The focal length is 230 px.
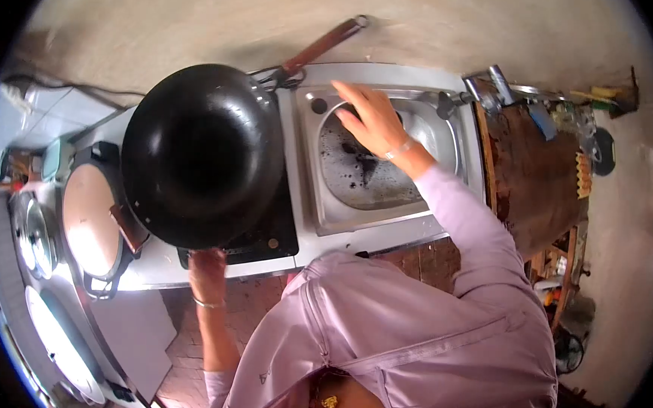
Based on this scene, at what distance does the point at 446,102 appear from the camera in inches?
18.89

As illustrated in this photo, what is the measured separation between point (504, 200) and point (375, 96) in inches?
26.61

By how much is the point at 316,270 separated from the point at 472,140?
0.60 metres

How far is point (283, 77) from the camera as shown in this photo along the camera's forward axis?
0.34m

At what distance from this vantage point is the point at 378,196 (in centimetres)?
65.8

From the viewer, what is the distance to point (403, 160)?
0.30 m

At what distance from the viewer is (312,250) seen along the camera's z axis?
53.2cm

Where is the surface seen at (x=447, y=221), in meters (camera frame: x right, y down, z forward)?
(0.176, 0.026, 0.303)

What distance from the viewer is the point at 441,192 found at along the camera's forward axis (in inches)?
11.26

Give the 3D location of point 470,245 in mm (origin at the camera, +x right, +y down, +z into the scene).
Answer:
(196, 58, 271)

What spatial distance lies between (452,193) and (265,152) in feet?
1.11

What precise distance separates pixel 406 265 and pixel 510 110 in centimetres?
103.9

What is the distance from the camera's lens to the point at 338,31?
0.32 m

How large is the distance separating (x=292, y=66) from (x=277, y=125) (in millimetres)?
139

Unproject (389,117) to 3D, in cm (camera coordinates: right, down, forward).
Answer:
(8.5, -11.9, 29.4)

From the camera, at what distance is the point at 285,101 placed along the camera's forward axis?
0.48 m

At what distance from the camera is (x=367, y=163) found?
0.65 m
